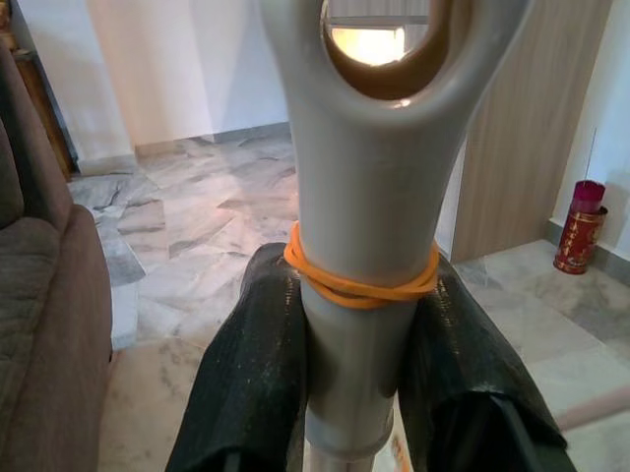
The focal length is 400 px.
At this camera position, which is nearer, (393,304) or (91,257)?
(393,304)

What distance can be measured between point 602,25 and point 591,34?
4.4 centimetres

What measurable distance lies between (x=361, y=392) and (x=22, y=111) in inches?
41.73

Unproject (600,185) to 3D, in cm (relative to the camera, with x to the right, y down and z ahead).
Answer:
(90.2, -15.9, 126.7)

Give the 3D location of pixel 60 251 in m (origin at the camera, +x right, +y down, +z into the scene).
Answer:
(-0.547, 0.034, 0.852)

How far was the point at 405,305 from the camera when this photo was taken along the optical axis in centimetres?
6.5

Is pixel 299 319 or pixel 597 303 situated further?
pixel 597 303

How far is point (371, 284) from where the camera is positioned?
0.201 feet

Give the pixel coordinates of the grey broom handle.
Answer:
(366,197)

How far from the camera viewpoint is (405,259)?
61 mm

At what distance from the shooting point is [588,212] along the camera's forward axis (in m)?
1.28

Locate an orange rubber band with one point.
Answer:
(359, 281)

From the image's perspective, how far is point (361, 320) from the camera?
64 millimetres

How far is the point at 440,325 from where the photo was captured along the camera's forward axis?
6.4 cm

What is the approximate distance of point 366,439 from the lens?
8.8 cm

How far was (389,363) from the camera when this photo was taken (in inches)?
2.87

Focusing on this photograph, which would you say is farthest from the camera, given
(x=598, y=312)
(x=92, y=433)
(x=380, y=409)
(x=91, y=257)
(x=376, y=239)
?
(x=598, y=312)

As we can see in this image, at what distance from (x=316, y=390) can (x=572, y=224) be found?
4.947ft
